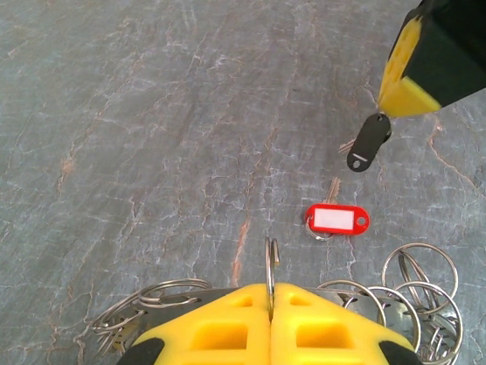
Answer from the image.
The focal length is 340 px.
Is the black-tagged key at (373, 134) more than 410 millimetres from the gripper's fingertips in a straight line? True or false? -> false
Vertical direction only, in the image: which way is the red-tagged key at (325, 217) from the black-tagged key at (373, 134), up or down? -> down
Compared with the red-tagged key at (325, 217), is the gripper farther left? True or false? -> true
